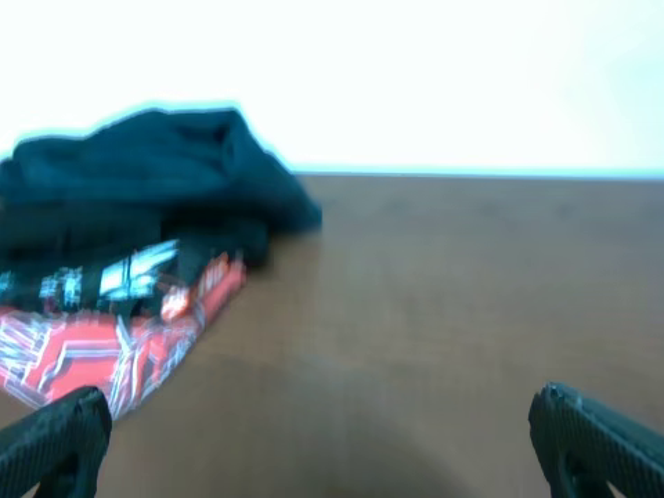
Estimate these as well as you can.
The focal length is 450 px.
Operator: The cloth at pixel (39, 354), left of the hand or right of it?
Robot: Left, judging by the image.
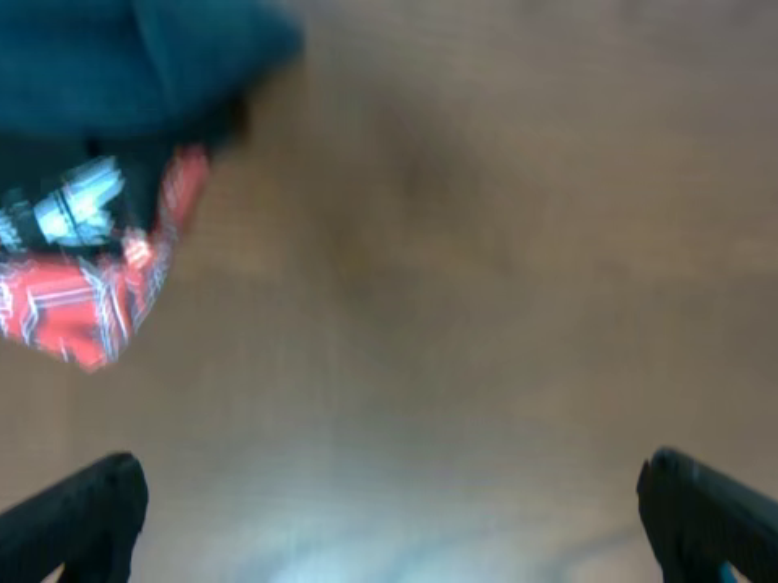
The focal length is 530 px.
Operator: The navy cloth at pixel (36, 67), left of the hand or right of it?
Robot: Left, judging by the image.
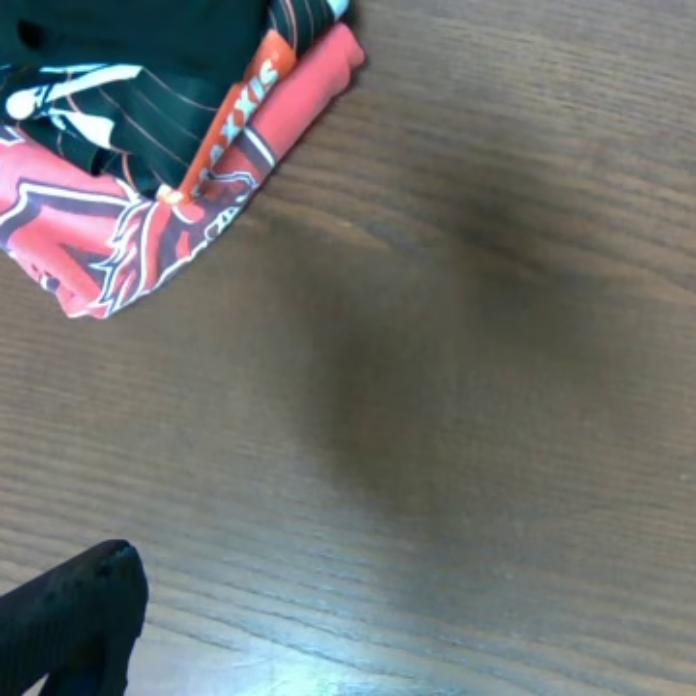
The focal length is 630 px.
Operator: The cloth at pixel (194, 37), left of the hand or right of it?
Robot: Left, judging by the image.
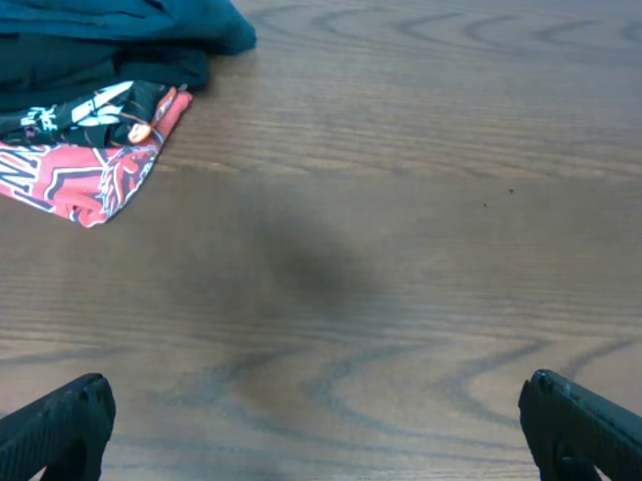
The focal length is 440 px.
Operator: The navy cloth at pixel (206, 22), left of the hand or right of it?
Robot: Left, judging by the image.
